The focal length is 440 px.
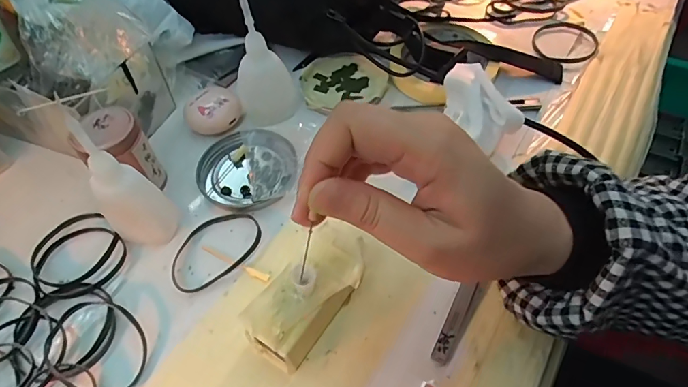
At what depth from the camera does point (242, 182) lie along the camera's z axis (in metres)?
0.35

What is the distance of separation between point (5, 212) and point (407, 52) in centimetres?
36.9

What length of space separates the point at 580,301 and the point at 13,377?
0.33 meters

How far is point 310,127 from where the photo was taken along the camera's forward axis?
372 mm

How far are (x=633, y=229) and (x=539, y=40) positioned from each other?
0.30 meters

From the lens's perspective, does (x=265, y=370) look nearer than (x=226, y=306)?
Yes

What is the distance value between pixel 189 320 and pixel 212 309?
16 millimetres

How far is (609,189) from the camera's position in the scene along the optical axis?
0.696 ft

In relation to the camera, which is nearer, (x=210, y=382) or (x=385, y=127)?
(x=385, y=127)

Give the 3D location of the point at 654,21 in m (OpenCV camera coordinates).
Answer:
(0.315, -0.174, 0.448)

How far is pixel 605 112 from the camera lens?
37.5 cm

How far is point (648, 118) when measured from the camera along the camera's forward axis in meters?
0.37

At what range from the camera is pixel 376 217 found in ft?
0.61

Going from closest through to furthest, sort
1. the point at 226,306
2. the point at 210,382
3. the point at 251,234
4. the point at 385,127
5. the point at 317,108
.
the point at 385,127 < the point at 210,382 < the point at 226,306 < the point at 251,234 < the point at 317,108

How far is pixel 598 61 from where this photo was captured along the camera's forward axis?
40.9 cm

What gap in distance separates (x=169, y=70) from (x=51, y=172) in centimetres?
14.3

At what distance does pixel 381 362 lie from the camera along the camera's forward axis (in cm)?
26.8

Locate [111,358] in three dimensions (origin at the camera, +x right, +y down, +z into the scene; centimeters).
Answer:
(-14.4, 10.2, 27.4)

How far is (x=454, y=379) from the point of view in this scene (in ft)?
0.84

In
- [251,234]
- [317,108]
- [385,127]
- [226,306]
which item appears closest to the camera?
[385,127]

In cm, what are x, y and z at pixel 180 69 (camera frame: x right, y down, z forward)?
(-16.0, -12.1, 43.1)

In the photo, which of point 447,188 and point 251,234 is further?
point 251,234

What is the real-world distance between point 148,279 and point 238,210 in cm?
7.8
